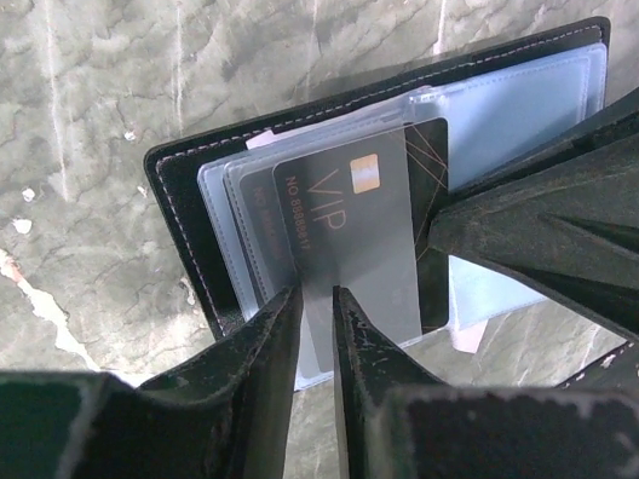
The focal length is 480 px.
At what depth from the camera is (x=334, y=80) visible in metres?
0.136

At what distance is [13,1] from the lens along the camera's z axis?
0.339 feet

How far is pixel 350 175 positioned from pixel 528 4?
8.2cm

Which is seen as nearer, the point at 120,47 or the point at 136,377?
the point at 120,47

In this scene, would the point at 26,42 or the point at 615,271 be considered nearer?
the point at 26,42

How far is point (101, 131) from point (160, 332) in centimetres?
6.5

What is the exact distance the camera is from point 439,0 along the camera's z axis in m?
0.137

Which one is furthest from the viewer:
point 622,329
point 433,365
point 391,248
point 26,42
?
point 433,365

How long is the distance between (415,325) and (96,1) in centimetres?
13.9

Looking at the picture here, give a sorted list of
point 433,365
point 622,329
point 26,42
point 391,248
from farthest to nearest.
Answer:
point 433,365 > point 391,248 > point 622,329 > point 26,42

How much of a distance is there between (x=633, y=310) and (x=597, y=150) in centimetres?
4.8

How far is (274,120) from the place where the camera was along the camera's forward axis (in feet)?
0.425

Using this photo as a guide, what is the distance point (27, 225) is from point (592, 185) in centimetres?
14.7

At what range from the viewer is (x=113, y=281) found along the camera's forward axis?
138 millimetres

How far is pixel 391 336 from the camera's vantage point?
0.566 ft

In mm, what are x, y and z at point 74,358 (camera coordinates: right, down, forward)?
(-74, 36, 144)

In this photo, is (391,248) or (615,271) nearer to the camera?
(615,271)

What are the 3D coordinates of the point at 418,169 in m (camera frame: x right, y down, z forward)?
(0.030, -0.021, 0.144)

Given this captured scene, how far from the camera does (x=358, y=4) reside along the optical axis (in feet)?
0.424

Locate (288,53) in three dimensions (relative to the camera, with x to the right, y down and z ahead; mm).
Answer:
(-8, -50, 128)

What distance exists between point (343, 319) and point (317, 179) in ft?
0.135

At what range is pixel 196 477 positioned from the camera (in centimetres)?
5.0

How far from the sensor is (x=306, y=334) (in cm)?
16.1
